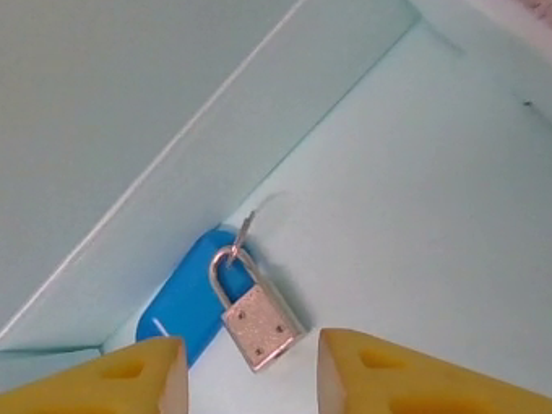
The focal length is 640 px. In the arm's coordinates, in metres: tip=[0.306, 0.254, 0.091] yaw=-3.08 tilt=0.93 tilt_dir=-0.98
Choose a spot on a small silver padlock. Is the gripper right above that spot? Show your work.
Small silver padlock: pixel (258, 322)
Where the gripper would land: (422, 351)
Error right in the image: about -0.041 m
Error up in the image: about 0.008 m
Image right, in the arm's axes = (cos(yaw), sin(yaw)) = (cos(-3.08), sin(-3.08)) = (-0.998, -0.062)
Image up, in the arm's axes = (-sin(yaw), cos(yaw)) = (0.062, -0.998)
Move = error right * image right + error up * image up = -0.041 * (-0.998, -0.062) + 0.008 * (0.062, -0.998) = (0.041, -0.005) m
Target = tip + move = (0.306, 0.254) + (0.041, -0.005) = (0.347, 0.249) m
Distance to move = sqrt(0.041^2 + (-0.005)^2) = 0.041 m
Lined up (within 0.02 m)? 0.041 >= 0.02, so no
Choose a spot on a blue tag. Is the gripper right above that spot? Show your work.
Blue tag: pixel (184, 296)
Where the gripper would land: (422, 351)
Error right in the image: about -0.066 m
Error up in the image: about 0.016 m
Image right, in the arm's axes = (cos(yaw), sin(yaw)) = (cos(-3.08), sin(-3.08)) = (-0.998, -0.062)
Image up, in the arm's axes = (-sin(yaw), cos(yaw)) = (0.062, -0.998)
Move = error right * image right + error up * image up = -0.066 * (-0.998, -0.062) + 0.016 * (0.062, -0.998) = (0.067, -0.012) m
Target = tip + move = (0.306, 0.254) + (0.067, -0.012) = (0.373, 0.242) m
Distance to move = sqrt(0.067^2 + (-0.012)^2) = 0.068 m
Lined up (within 0.02 m)? 0.068 >= 0.02, so no
